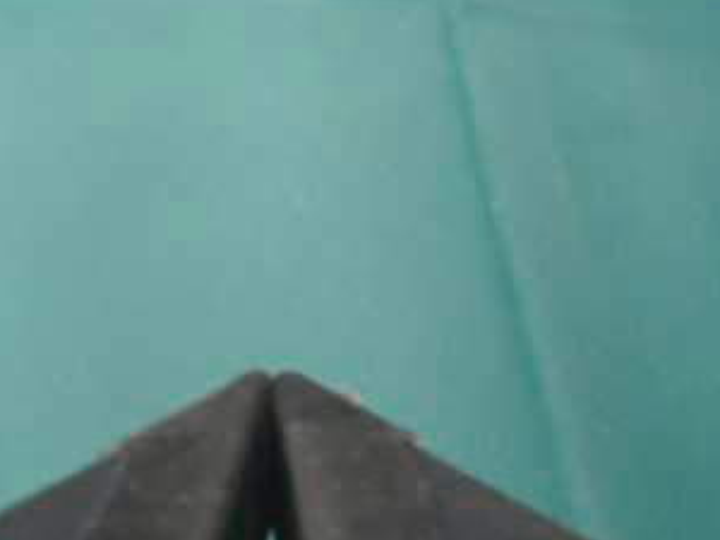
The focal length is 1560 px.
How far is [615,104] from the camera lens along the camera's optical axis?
1.298 feet

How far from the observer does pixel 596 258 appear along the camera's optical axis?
358mm

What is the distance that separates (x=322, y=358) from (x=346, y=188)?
51 mm

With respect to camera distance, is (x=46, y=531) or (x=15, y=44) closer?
(x=46, y=531)

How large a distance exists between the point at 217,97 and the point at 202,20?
28mm

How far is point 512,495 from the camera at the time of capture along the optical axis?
0.310m

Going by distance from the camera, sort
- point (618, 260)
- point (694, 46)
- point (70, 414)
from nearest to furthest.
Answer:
point (70, 414), point (618, 260), point (694, 46)

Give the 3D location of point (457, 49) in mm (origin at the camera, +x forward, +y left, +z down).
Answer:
(400, -24, -55)

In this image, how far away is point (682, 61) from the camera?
1.352 feet

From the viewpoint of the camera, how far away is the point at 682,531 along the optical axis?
31.1 centimetres

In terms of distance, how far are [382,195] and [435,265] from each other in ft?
0.076

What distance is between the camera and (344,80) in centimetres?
38.6

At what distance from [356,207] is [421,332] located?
38mm

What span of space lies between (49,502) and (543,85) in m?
0.298

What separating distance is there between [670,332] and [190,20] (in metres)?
0.141

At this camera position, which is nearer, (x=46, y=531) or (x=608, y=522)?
(x=46, y=531)

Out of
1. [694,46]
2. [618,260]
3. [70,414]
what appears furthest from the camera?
[694,46]

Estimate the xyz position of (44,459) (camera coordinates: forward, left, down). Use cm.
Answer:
(29.8, 6.1, 3.7)

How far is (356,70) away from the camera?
389 mm

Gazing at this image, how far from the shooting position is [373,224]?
354 mm

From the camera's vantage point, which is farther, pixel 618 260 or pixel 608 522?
pixel 618 260

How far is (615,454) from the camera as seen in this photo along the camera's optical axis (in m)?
0.321

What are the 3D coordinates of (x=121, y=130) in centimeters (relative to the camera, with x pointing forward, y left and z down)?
(36.2, 5.5, -3.2)
